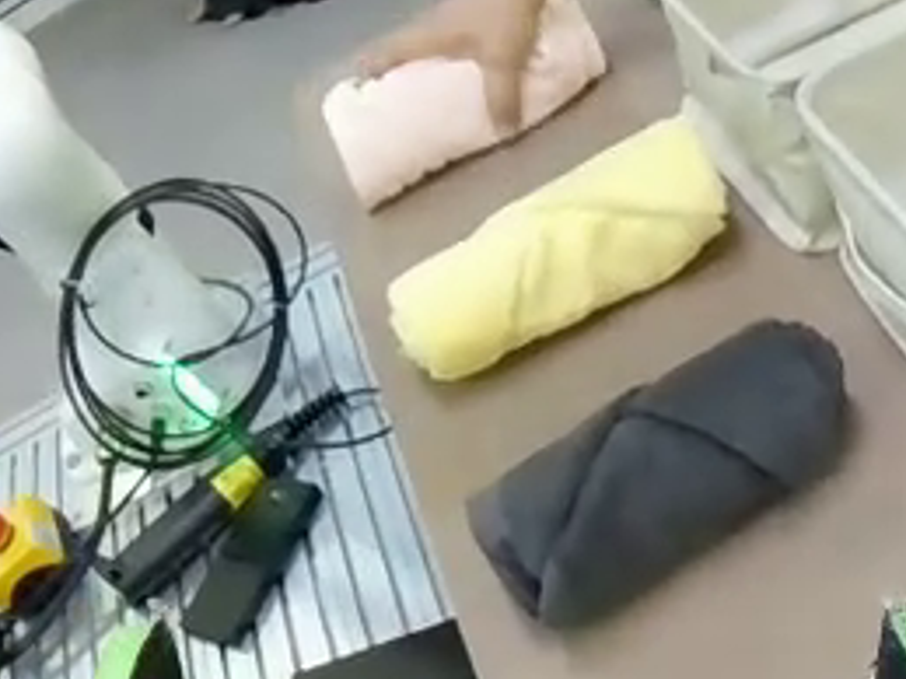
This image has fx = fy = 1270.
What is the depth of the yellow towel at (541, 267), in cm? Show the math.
Real span ≈ 22.2 cm
Endpoints: (402, 346), (717, 169)
Span in pixels = sqrt((717 - 402)^2 + (346 - 169)^2) = 361 px
Distance = focal length * real span / span in pixels = 1270 * 22.2 / 361 = 78.1 cm
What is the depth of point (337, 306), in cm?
118.2
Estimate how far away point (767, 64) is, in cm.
92.4
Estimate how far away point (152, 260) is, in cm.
104.8
